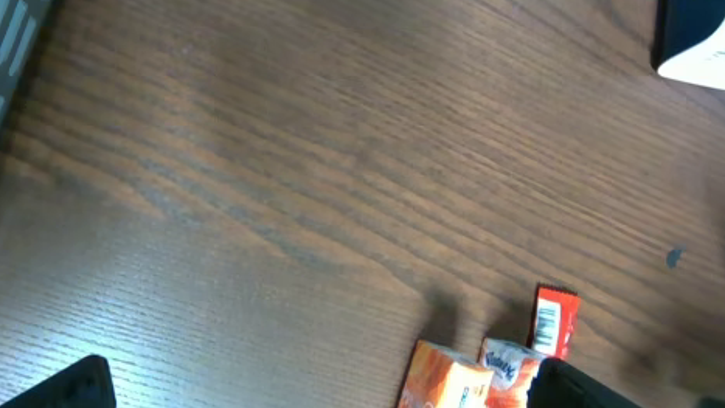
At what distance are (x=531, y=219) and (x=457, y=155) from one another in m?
0.07

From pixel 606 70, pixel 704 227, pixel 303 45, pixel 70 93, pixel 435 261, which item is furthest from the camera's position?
pixel 704 227

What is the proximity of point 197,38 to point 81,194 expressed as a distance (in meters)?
0.11

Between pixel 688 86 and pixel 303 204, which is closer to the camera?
pixel 303 204

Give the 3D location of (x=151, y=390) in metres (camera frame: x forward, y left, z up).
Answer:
(0.264, 0.115, -0.101)

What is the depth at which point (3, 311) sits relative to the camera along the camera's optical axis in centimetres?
24.1

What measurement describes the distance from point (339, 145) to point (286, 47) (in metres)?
0.06

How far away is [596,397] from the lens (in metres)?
0.08

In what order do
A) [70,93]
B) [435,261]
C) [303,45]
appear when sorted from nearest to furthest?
[70,93] < [303,45] < [435,261]

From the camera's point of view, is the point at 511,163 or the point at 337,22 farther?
the point at 511,163

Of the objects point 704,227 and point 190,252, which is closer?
point 190,252

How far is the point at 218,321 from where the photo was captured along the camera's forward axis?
0.28 meters

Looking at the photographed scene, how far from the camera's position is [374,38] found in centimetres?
30.5

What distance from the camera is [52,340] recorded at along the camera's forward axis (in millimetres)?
248

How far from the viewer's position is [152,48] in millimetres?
265

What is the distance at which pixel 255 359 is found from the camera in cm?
28.2

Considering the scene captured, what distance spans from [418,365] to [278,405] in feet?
0.28

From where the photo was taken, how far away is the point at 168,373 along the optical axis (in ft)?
0.87

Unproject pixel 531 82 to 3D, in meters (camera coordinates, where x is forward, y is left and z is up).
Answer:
(0.340, -0.110, 0.079)

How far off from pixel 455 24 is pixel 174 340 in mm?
253

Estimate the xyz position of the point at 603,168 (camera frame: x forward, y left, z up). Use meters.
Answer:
(0.357, -0.163, 0.024)

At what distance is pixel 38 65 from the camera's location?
24.7 cm
